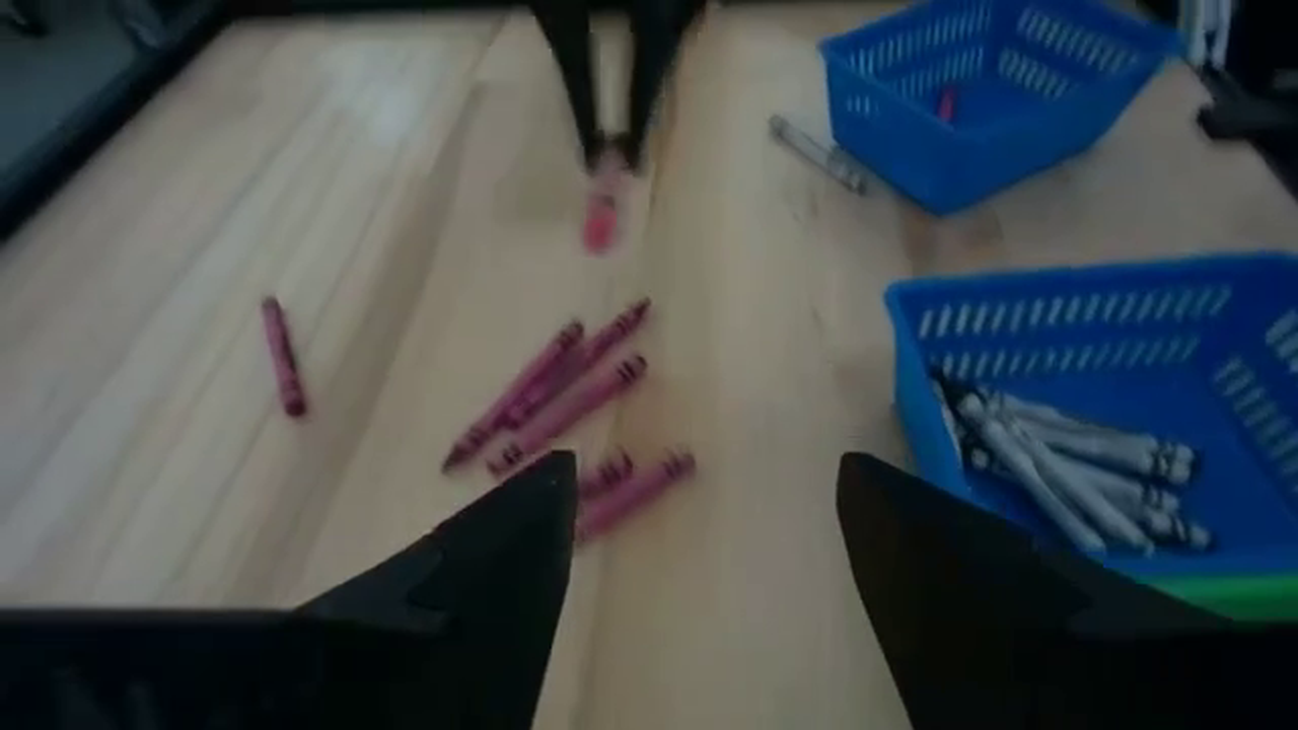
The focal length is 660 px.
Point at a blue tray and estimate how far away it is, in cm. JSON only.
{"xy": [1150, 345], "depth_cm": 26.1}
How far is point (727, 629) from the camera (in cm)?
22.4
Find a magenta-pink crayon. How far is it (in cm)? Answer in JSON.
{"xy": [615, 382], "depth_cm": 29.1}
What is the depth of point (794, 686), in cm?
21.1
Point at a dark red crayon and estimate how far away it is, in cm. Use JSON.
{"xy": [272, 313], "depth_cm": 33.1}
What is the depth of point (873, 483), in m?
0.093
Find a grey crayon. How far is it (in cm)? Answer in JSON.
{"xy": [822, 155], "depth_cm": 37.9}
